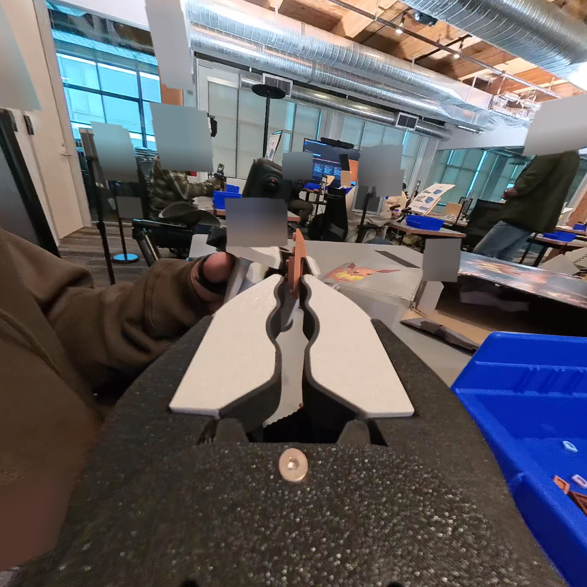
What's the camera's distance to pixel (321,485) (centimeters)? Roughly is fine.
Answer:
5 centimeters
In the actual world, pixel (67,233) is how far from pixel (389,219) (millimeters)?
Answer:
3819 millimeters
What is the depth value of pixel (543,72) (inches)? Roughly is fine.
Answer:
156 inches
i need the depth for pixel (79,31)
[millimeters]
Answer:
3484 millimeters
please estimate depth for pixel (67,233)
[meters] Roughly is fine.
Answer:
3.07 meters
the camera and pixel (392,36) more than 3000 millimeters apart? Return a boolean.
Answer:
true
